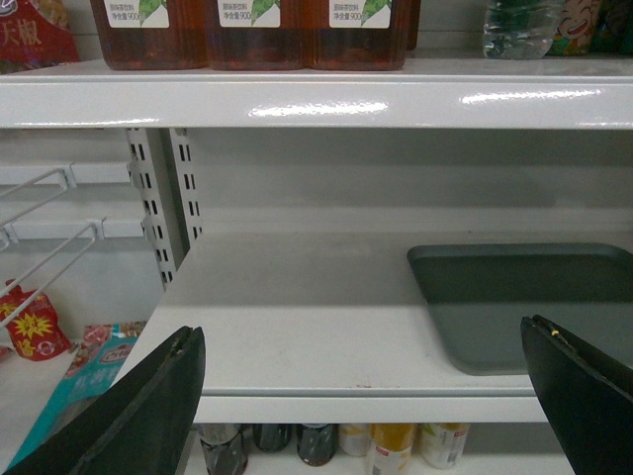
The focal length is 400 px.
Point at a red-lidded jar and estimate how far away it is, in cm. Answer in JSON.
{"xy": [143, 34], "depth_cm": 27.7}
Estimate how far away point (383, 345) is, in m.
0.449
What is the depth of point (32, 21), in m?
0.445
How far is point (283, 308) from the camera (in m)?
0.511
